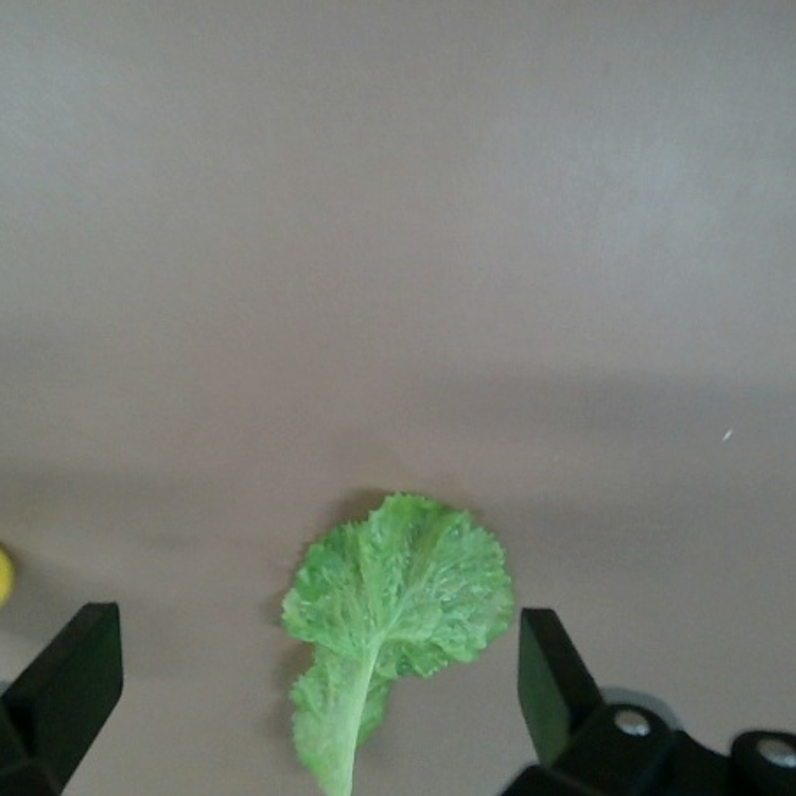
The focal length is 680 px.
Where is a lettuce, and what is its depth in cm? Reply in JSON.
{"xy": [398, 594], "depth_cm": 35.8}
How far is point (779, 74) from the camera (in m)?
0.347
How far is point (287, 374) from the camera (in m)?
0.352
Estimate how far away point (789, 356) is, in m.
0.379
